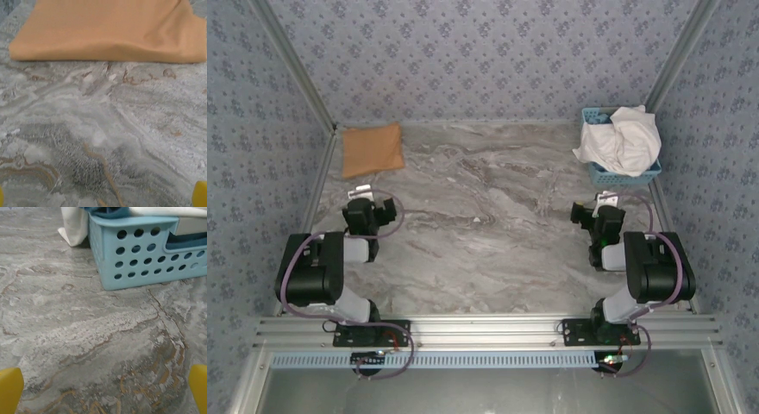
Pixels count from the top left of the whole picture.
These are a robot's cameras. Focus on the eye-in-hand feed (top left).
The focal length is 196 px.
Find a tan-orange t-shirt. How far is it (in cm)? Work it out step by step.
Pixel: (111, 30)
Opposite edges: (19, 31), (206, 31)
Apparent span = 206 - 19 = 187 px
True span ≈ 20.1 cm
Distance from the camera = focal length * true span / apparent span = 196 * 20.1 / 187 = 21.1 cm
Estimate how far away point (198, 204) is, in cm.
8.8
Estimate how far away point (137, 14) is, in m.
0.23
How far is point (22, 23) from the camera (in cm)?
27.4
